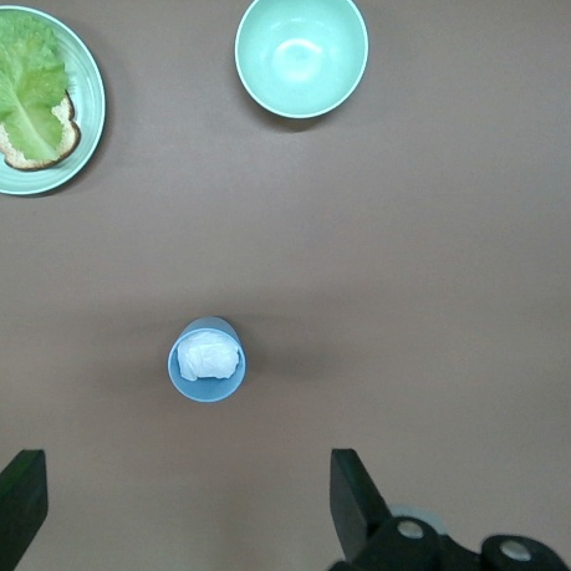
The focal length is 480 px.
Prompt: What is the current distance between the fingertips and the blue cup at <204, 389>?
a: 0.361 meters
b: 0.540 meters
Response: a: 0.361 meters

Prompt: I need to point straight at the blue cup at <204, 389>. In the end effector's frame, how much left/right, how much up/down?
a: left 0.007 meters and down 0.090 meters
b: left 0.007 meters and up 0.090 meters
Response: a: left 0.007 meters and down 0.090 meters

